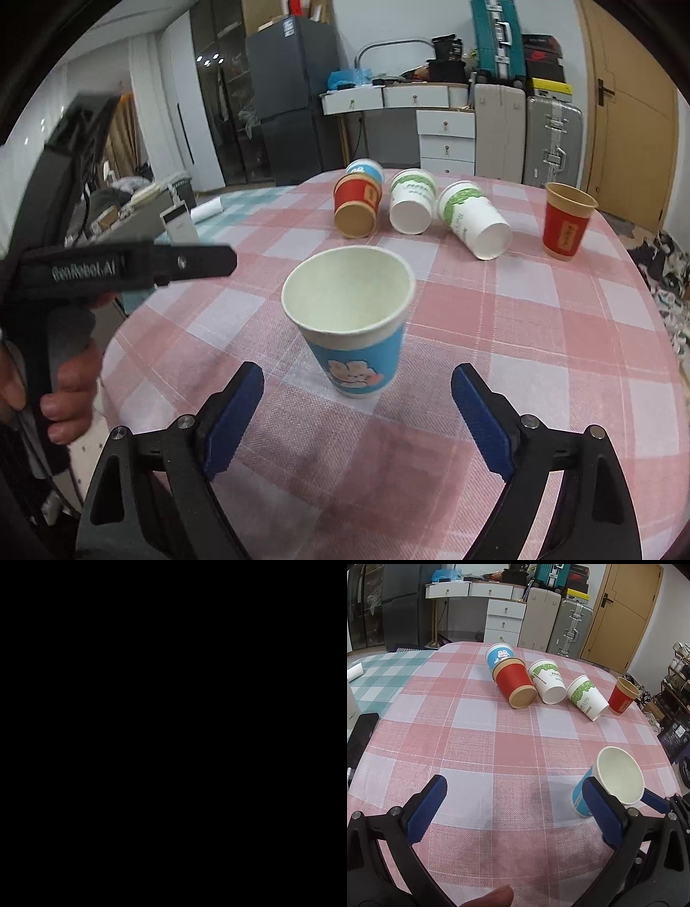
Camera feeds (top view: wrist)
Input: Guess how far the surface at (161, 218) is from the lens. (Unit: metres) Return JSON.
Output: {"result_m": 0.511}
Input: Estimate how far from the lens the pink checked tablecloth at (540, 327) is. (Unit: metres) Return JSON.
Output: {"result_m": 0.191}
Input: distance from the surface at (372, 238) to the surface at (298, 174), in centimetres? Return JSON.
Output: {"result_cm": 189.1}
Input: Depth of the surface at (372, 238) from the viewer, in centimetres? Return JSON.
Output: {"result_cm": 35.3}
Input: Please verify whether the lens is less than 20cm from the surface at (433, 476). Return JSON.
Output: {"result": true}
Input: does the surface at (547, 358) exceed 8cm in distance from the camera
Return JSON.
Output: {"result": true}
